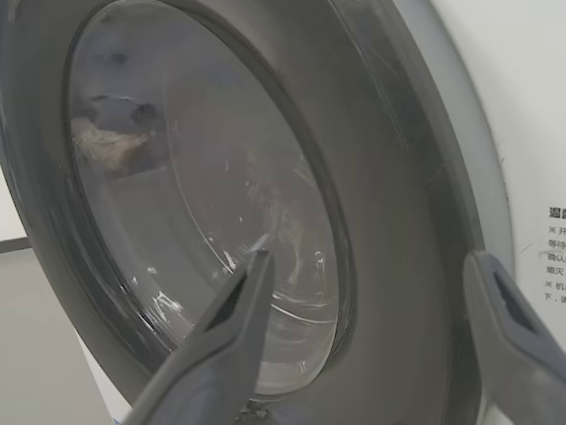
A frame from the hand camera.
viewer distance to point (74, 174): 43 centimeters
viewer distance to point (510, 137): 18 centimeters
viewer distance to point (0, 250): 159 centimeters
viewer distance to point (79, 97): 38 centimeters
